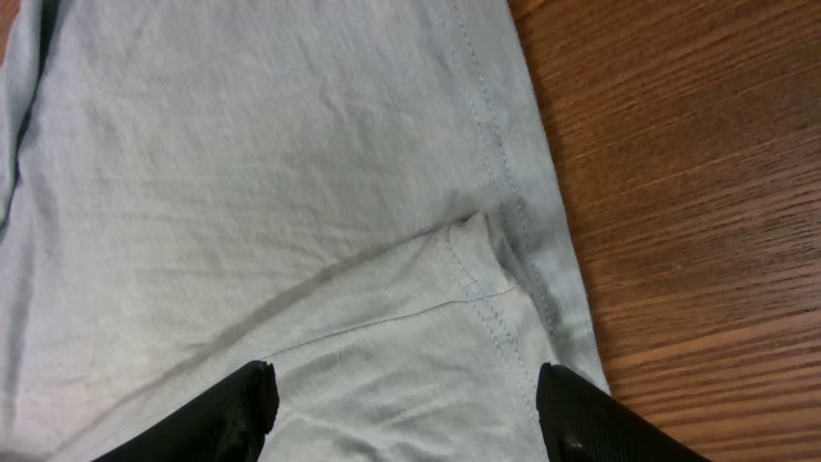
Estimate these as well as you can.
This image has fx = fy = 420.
Fingertips to the cloth near (258,145): how far? Measure in cm.
about 12.2 cm
